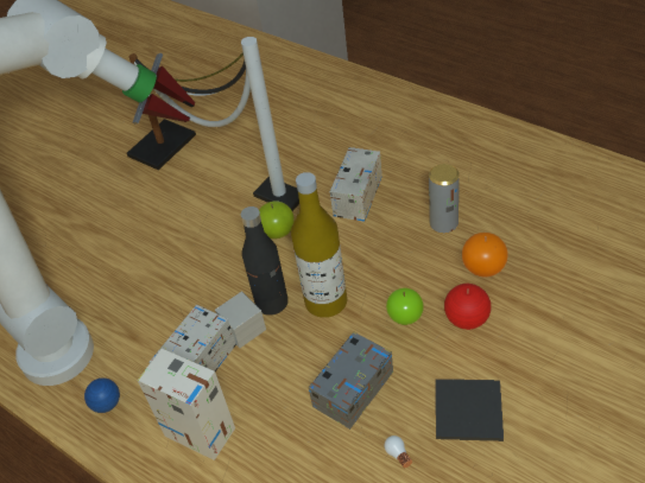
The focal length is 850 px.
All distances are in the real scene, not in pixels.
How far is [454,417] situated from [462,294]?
0.20 metres

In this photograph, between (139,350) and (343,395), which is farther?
(139,350)

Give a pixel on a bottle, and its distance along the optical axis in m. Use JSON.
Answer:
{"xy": [317, 253], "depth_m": 1.346}

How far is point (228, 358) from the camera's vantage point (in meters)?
1.44

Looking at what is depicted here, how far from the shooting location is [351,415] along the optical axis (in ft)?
4.29

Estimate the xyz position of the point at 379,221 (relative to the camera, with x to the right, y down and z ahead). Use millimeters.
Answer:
(108, -38, 1611)

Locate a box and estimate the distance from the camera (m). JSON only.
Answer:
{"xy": [351, 380], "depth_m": 1.316}

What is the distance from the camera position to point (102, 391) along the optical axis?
4.455ft

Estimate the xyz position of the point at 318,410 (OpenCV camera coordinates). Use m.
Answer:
(-0.006, 0.268, 1.352)

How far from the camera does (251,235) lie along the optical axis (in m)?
1.35

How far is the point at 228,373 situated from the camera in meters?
1.42

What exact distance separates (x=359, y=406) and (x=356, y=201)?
41.8 centimetres

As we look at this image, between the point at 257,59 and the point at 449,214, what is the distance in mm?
440

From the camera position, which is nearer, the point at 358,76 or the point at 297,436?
the point at 297,436

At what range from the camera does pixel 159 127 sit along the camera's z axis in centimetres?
178.0

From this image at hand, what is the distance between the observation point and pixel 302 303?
1501 mm

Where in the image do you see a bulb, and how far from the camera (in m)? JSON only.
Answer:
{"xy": [397, 450], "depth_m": 1.270}

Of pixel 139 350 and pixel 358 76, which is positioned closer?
pixel 139 350

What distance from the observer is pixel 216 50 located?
2.04 m

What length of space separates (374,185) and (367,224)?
0.09 metres
